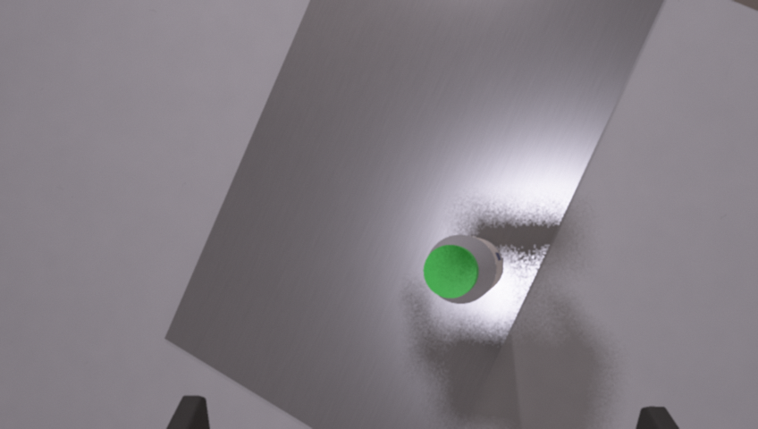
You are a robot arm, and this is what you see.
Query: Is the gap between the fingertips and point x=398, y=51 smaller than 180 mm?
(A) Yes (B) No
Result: (B) No
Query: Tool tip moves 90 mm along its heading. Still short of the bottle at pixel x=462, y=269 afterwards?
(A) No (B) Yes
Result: (B) Yes
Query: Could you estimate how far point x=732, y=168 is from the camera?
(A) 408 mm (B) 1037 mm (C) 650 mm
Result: (A) 408 mm
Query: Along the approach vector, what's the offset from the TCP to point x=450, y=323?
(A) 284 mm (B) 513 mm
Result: (A) 284 mm
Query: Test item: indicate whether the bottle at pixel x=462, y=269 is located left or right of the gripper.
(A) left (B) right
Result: (B) right
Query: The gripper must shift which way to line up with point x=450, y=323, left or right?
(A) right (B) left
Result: (A) right
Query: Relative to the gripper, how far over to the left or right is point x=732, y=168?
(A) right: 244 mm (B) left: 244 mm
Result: (A) right: 244 mm
